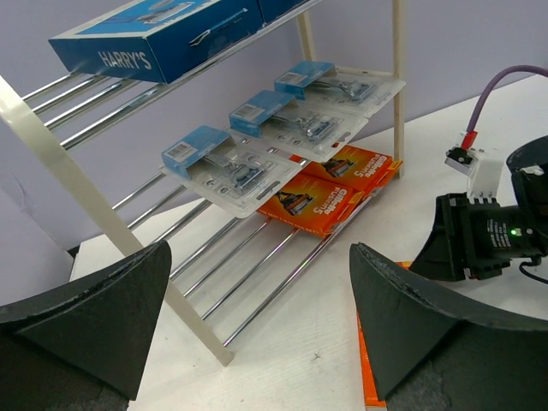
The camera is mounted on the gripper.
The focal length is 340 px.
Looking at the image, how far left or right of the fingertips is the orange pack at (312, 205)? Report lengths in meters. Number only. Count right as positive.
0.068
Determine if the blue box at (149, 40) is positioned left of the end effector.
yes
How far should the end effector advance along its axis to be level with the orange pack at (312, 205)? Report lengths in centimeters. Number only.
27.6
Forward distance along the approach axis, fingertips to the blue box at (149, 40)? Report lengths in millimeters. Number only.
149
